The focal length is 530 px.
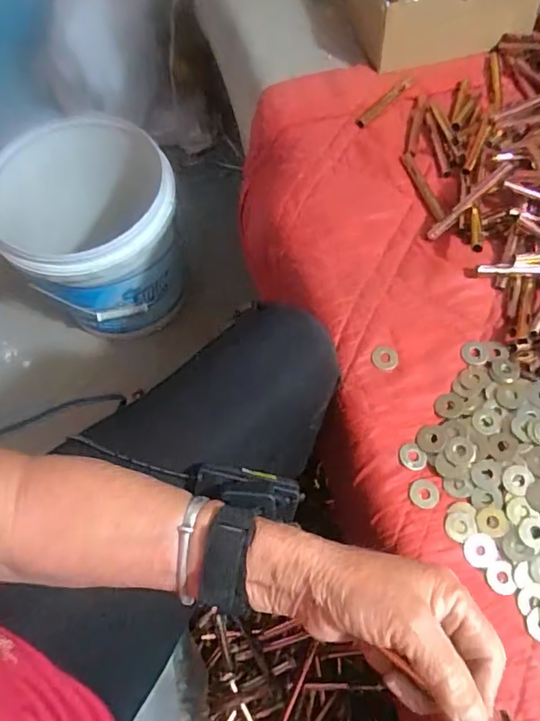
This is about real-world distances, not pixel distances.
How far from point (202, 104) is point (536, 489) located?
38.12 inches

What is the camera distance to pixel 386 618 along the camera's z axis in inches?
10.34

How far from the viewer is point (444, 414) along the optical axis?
1.340 ft

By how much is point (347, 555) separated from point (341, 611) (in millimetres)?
30

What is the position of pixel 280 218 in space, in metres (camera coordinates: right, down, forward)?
(0.010, -0.137, 0.515)

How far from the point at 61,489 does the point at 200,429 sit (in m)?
0.107

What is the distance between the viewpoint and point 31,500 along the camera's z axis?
1.034 feet

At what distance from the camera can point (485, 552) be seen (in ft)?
1.188

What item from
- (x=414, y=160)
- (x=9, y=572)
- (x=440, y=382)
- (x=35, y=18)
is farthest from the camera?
(x=35, y=18)

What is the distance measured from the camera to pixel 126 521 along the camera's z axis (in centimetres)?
31.4

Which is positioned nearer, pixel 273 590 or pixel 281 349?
pixel 273 590

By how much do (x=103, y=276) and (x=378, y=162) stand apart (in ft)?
1.321

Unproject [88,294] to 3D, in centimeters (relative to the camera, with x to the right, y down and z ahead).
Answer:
(-26.4, -9.5, 77.2)

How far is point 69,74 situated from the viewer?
119.1 centimetres

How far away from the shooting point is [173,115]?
1.061 metres

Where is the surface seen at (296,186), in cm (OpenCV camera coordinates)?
(2.6, -16.8, 51.2)

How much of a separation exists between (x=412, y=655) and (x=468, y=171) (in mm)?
422

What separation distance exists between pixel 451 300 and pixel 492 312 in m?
0.036

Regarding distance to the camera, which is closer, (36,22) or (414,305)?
(414,305)

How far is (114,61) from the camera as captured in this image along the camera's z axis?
1106 mm

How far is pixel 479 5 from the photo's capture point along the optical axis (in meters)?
0.566

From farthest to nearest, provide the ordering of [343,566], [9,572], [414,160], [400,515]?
1. [414,160]
2. [400,515]
3. [9,572]
4. [343,566]
